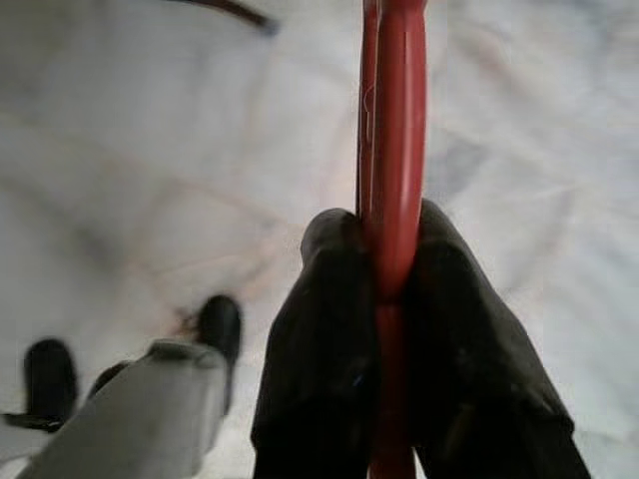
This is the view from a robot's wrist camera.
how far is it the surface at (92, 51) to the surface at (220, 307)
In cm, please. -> Looks like 58.1 cm.
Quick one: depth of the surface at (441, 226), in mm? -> It's roughly 74 mm from the lens.
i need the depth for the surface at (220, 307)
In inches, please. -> Looks like 23.8 in.
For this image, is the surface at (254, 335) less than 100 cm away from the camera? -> Yes.
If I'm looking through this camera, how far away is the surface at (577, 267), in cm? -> 73.5 cm from the camera.
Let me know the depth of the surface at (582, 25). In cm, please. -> It's about 76.3 cm away.
